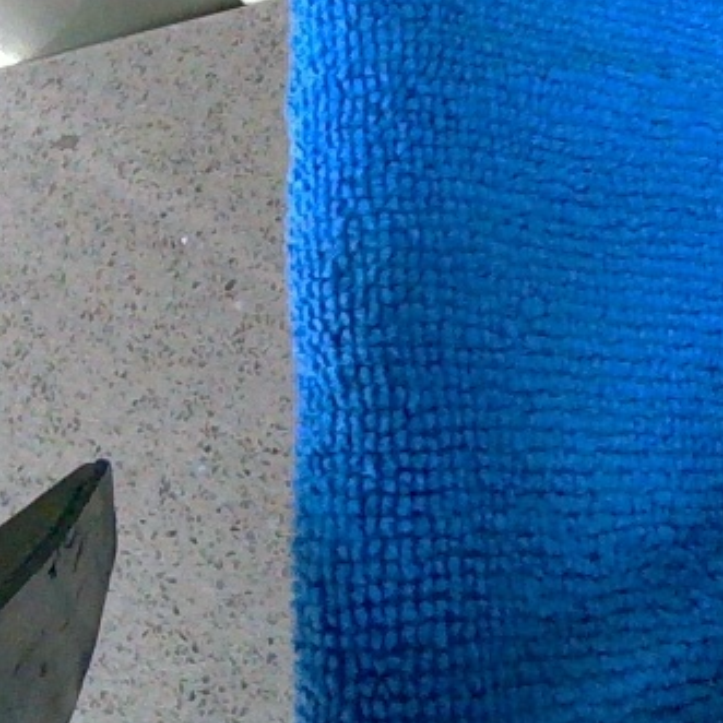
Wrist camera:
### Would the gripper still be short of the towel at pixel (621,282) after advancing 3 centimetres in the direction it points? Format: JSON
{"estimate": false}

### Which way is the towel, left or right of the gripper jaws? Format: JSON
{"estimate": "right"}

